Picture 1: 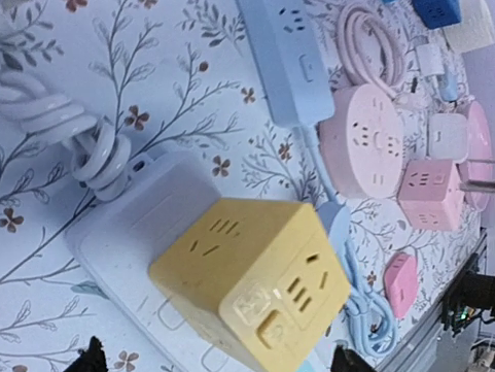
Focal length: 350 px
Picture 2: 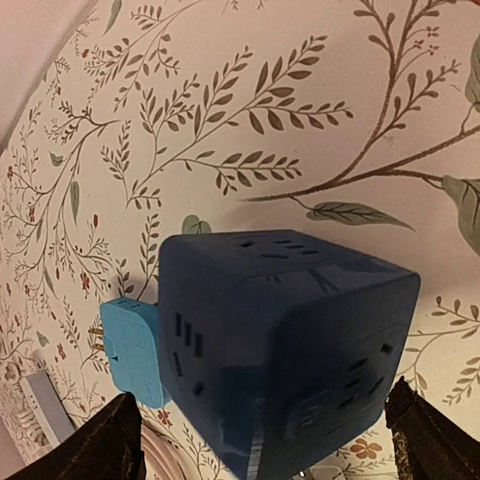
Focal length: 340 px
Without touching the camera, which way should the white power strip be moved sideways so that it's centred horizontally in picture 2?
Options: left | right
right
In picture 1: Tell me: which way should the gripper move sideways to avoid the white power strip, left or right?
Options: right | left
right
